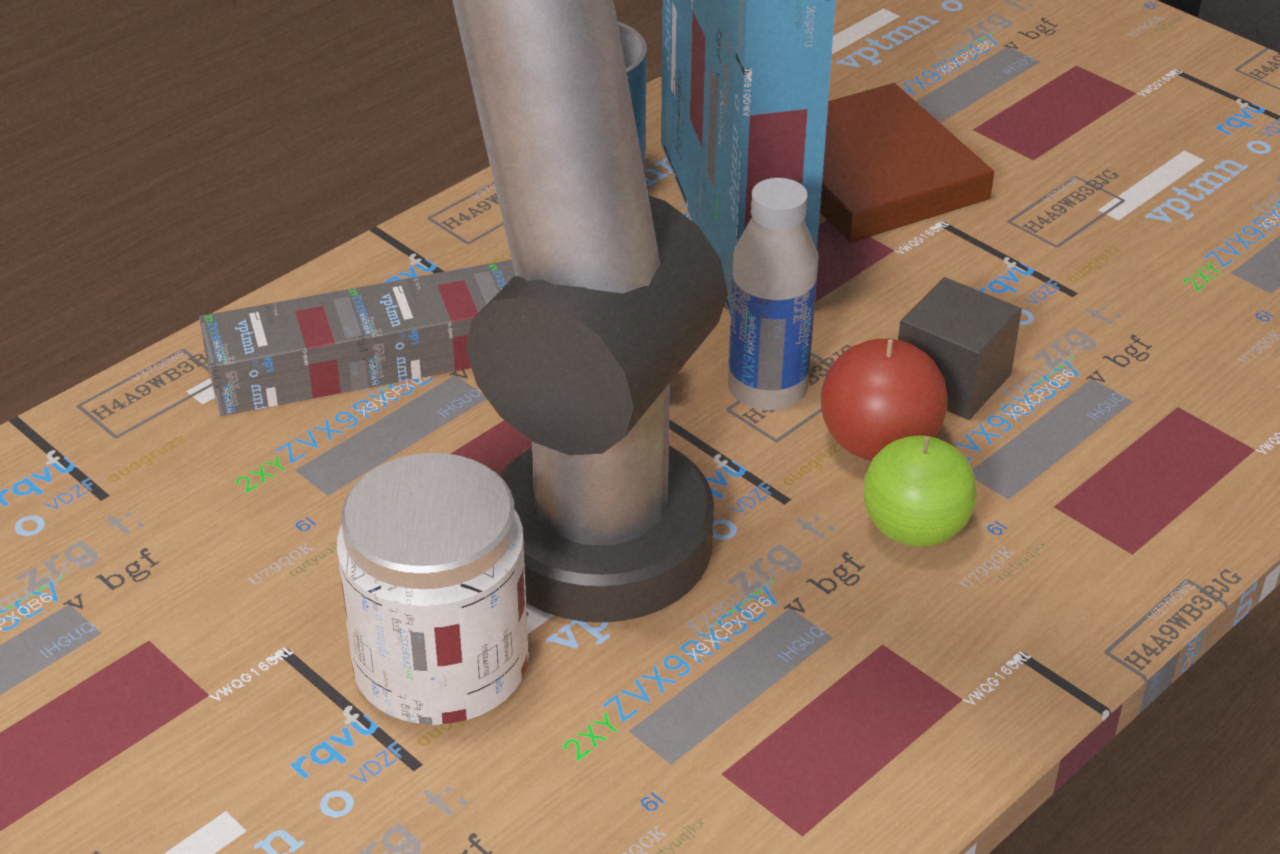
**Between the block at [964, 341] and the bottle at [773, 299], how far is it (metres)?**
0.11m

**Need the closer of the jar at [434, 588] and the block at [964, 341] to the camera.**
the jar

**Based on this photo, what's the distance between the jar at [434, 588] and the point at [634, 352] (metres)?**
0.14m

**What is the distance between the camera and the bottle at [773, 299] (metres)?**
1.14m

